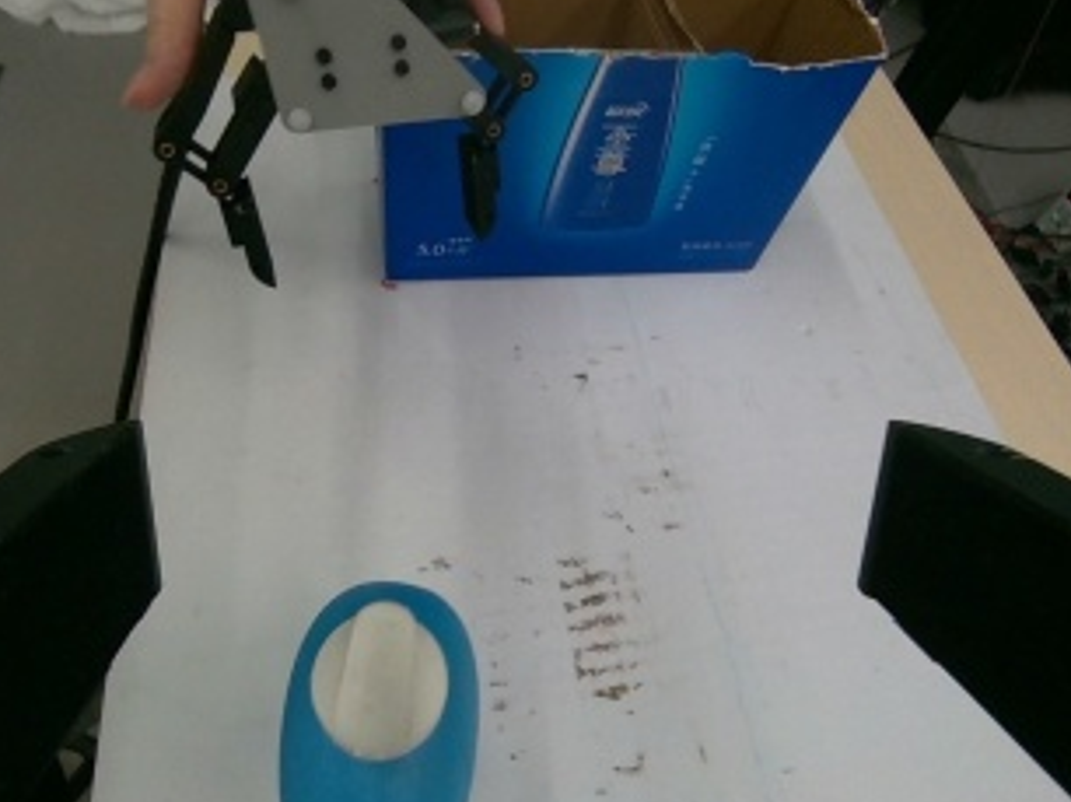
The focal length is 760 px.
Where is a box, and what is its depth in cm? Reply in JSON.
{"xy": [628, 152], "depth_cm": 40.4}
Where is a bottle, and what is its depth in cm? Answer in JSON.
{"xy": [379, 712], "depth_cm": 17.2}
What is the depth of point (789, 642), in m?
0.375
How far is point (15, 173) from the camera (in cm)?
141.2
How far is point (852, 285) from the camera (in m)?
0.498
